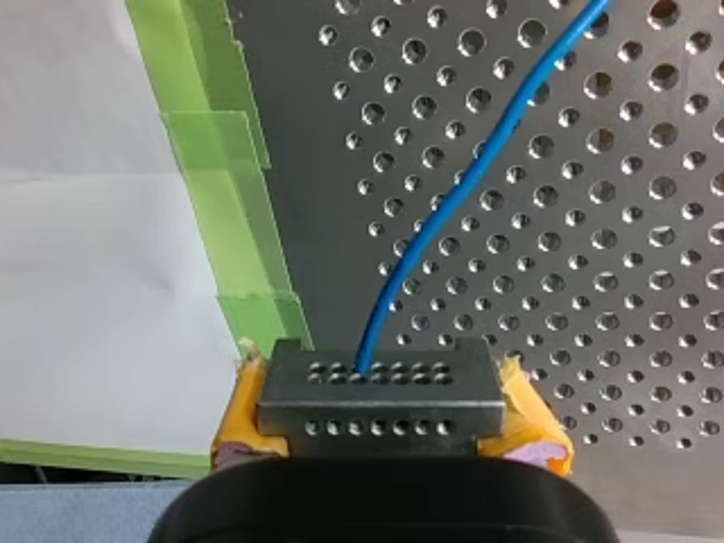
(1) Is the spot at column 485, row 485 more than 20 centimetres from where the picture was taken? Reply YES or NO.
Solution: NO
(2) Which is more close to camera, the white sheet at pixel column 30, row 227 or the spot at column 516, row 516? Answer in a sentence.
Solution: Comparing the white sheet at pixel column 30, row 227 with the spot at column 516, row 516, the nearer to the camera is the spot at column 516, row 516.
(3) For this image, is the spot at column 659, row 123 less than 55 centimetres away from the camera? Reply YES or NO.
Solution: YES
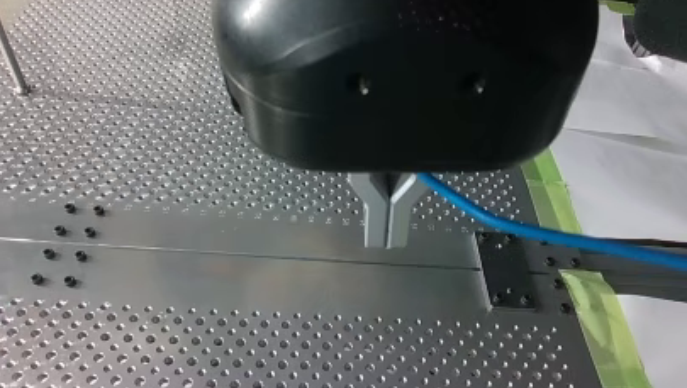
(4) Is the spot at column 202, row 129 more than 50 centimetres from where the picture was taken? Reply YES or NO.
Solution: YES
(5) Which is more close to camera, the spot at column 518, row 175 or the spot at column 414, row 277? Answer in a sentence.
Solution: Comparing the spot at column 518, row 175 with the spot at column 414, row 277, the nearer to the camera is the spot at column 414, row 277.
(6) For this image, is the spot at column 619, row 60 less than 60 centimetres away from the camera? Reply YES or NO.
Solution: NO
